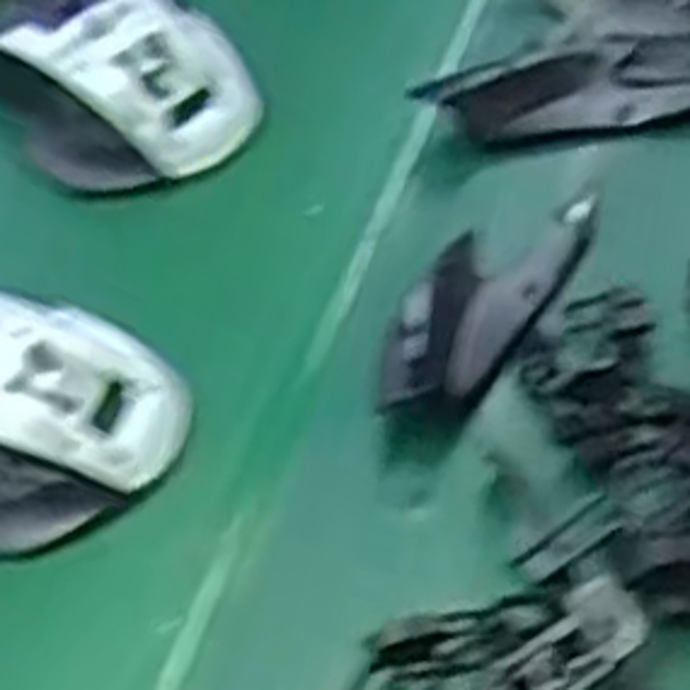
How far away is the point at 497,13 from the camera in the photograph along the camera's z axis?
1.757ft

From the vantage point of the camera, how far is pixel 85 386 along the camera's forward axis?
0.440m

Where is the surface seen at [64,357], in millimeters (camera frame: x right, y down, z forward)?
(-76, 3, 441)

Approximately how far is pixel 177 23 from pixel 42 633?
20.7 centimetres

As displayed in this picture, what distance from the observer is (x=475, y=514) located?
0.404 meters

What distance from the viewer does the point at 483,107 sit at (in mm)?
490

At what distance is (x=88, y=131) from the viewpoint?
50.6cm

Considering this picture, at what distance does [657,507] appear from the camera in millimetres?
385

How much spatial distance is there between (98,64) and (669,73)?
0.177 metres

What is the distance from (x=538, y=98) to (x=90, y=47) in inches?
5.57

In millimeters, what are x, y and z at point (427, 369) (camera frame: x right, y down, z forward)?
(22, 6, 418)

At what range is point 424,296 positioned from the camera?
44.0cm

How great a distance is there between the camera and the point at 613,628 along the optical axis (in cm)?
36.0

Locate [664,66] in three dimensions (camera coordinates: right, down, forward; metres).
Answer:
(0.099, -0.086, 0.493)

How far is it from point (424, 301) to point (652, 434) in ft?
0.241

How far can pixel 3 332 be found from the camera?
17.20 inches
